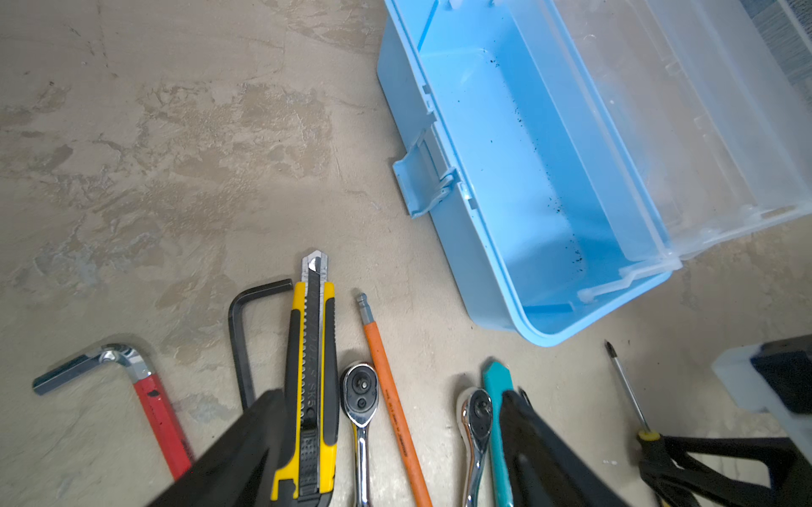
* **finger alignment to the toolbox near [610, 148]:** 15 cm right and 6 cm up
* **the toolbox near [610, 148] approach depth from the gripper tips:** 13 cm
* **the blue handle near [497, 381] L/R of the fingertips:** right
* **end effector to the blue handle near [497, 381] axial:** 9 cm
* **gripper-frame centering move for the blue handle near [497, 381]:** 9 cm right and 10 cm down
